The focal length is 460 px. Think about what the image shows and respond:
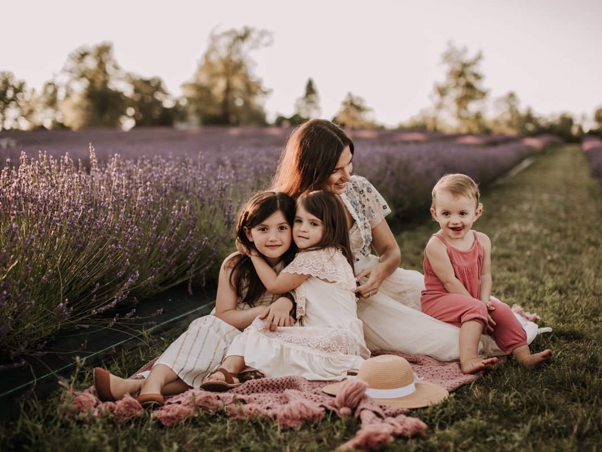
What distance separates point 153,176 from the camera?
3.10 meters

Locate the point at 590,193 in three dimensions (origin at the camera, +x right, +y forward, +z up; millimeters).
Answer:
(6384, 9862, 720)

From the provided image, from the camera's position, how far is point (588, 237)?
17.7ft

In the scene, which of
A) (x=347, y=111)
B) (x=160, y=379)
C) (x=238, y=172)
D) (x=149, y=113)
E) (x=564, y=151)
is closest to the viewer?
(x=160, y=379)

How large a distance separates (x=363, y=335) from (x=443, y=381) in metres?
0.49

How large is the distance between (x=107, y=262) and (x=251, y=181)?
1865 millimetres

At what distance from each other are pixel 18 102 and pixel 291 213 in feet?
28.1

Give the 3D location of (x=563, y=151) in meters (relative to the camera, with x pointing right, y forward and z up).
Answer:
(19.72, 33.69, 5.57)

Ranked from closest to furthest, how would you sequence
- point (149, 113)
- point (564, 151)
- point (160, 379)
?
point (160, 379) → point (564, 151) → point (149, 113)

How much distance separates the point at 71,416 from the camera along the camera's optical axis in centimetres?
173

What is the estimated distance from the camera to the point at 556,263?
14.1 feet

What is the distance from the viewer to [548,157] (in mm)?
26246

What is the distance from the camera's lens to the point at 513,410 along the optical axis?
1.80 metres

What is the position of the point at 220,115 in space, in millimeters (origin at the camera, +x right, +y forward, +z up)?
(-6543, 37118, 8928)

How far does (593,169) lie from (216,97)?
2959 centimetres

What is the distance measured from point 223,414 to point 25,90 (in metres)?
10.5

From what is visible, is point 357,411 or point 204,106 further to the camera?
point 204,106

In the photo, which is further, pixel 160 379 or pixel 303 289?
pixel 303 289

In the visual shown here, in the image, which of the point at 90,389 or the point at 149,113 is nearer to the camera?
the point at 90,389

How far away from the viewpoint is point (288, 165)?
8.57ft

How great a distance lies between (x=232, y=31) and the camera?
3684 centimetres

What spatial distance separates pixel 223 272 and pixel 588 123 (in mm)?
81248

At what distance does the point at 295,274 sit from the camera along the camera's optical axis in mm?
2242
